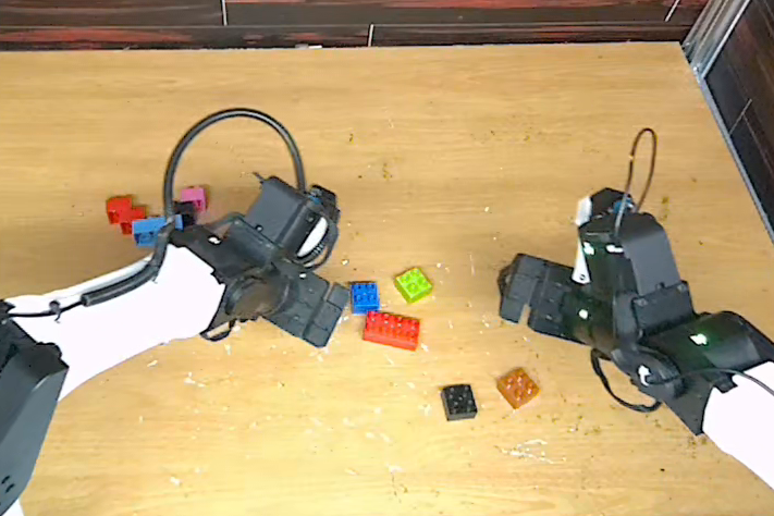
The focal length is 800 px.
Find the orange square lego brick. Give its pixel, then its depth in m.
(515, 387), 0.890 m
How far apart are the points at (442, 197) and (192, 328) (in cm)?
56.3
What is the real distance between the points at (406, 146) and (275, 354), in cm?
35.3
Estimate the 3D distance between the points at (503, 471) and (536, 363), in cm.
13.4
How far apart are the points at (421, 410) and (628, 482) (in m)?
0.223
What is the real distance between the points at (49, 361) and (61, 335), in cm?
3.0
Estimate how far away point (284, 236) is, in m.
0.717
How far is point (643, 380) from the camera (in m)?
0.594
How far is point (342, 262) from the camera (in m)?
1.008
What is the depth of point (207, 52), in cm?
124.5
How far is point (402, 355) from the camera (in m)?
0.924
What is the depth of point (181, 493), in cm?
83.9
